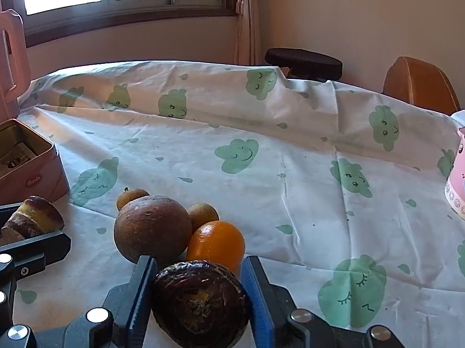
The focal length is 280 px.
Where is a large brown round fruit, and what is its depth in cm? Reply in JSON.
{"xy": [152, 225], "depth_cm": 15.1}
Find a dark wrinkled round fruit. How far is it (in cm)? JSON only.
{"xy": [199, 302], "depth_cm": 9.4}
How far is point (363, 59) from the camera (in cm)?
174.1
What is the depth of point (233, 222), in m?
0.21
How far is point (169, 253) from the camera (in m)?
0.16
